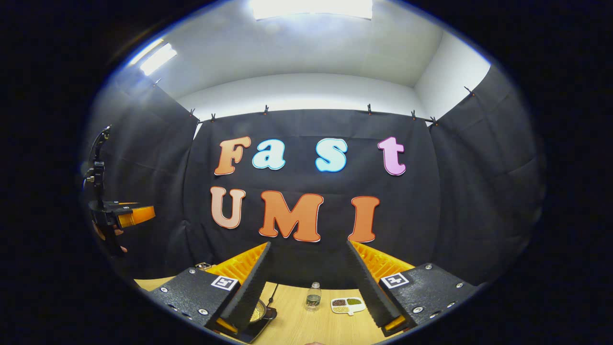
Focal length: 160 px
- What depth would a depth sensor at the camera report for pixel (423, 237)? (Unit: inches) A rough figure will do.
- Estimated at 25 inches.
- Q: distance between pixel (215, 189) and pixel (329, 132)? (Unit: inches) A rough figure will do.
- approx 30 inches
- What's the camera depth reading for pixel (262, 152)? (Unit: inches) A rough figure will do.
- It's roughly 32 inches from the lens.
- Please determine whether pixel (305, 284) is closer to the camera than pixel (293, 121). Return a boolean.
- true
